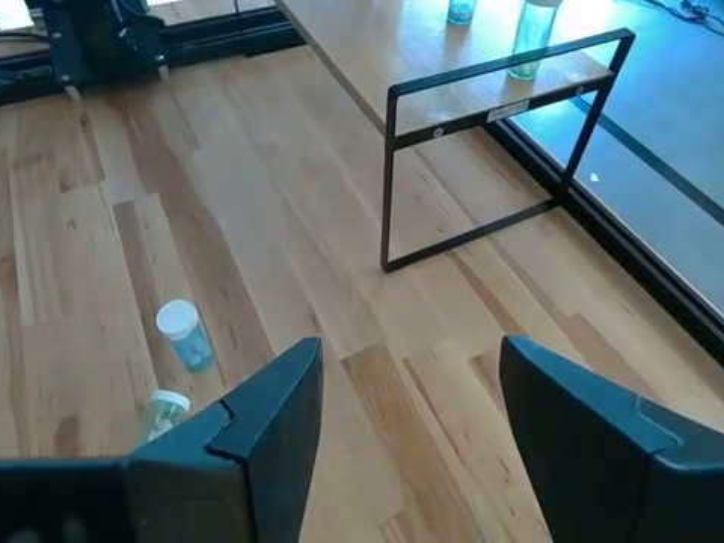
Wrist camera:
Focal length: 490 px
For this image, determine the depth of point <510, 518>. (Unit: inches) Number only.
12.5

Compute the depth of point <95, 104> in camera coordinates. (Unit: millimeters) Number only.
579

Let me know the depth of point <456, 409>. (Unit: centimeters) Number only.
36.2

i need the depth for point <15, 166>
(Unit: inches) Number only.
20.2

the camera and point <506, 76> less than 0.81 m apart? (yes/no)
yes

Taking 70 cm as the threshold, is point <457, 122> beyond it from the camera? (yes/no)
no

